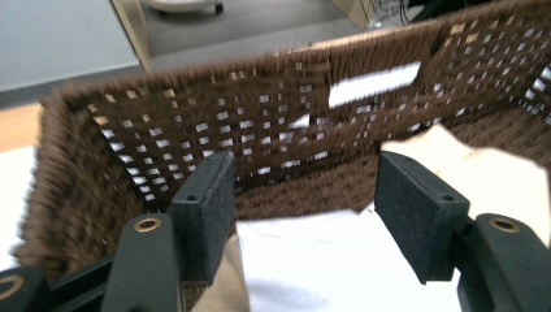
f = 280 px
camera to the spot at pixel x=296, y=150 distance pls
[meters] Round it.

0.22

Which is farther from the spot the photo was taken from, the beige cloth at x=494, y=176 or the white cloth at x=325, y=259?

beige cloth

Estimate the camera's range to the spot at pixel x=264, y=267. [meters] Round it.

0.14

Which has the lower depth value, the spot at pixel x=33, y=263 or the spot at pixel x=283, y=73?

spot at pixel x=33, y=263

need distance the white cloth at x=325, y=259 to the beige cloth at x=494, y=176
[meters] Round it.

0.16

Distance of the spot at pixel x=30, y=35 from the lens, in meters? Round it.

1.08

